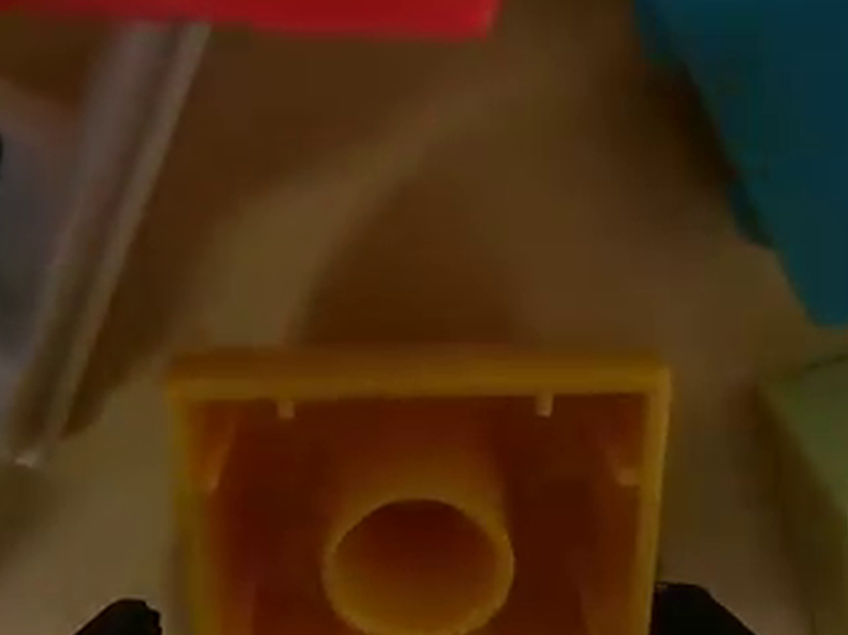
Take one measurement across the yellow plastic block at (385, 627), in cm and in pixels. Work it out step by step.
True size ~ 3.4 cm
Edges: (195, 627), (644, 627)
Size in the image = 644 - 195 = 449 px
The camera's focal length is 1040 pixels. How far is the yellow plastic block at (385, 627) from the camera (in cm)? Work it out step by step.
Depth = focal length * true size / size in the image = 1040 * 3.4 / 449 = 7.9 cm
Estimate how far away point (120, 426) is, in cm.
9.4
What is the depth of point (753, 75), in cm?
6.6
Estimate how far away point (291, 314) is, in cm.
9.0
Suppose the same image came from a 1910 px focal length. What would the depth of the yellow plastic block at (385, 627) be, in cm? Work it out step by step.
Depth = focal length * true size / size in the image = 1910 * 3.4 / 449 = 14.5 cm
